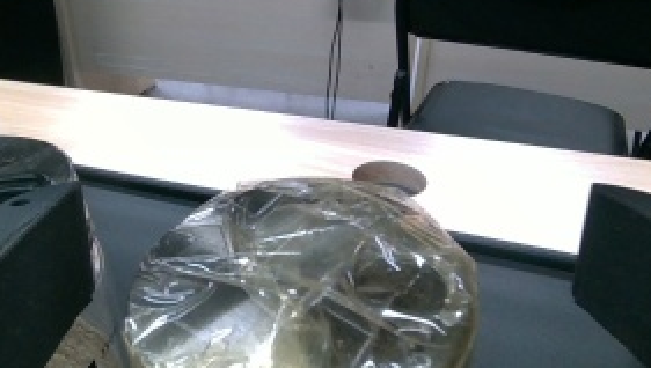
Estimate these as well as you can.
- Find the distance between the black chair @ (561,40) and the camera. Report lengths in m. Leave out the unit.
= 0.834
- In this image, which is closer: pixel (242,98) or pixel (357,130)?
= pixel (357,130)
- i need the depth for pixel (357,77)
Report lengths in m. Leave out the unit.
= 1.567
